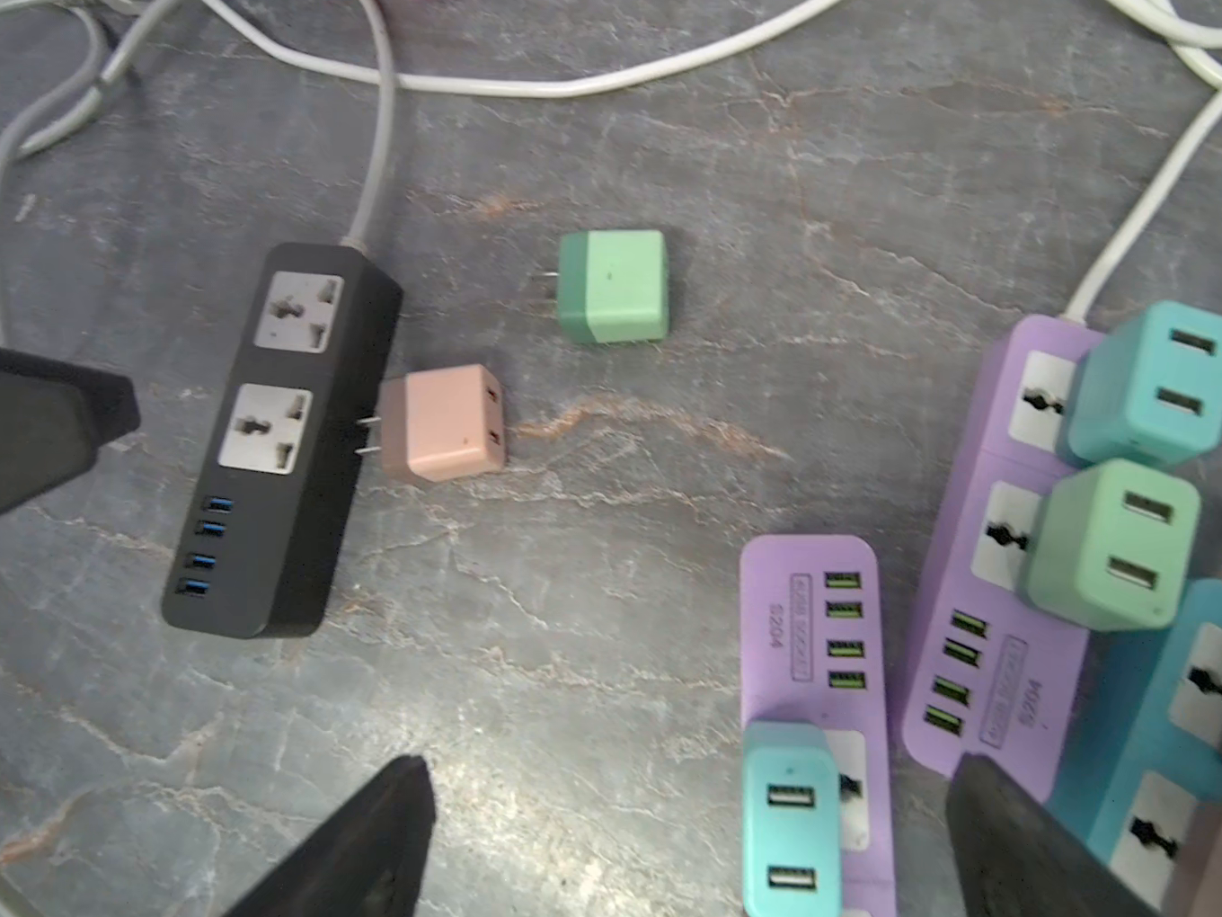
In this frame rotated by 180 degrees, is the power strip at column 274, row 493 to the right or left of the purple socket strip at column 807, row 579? right
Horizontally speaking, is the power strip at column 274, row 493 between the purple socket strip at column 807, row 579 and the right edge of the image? no
